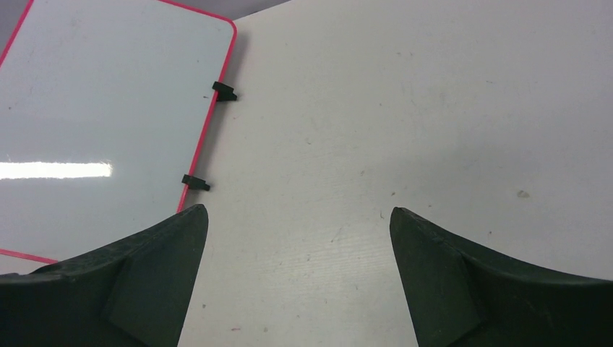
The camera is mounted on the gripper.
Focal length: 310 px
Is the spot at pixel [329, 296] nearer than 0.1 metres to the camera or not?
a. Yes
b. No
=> b
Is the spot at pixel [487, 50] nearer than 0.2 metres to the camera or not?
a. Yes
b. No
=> b
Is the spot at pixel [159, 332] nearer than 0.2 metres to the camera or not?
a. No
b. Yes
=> b
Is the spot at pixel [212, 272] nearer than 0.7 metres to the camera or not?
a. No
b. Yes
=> b
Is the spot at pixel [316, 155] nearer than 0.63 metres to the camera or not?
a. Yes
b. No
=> a
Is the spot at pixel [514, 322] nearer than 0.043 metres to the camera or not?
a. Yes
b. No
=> b
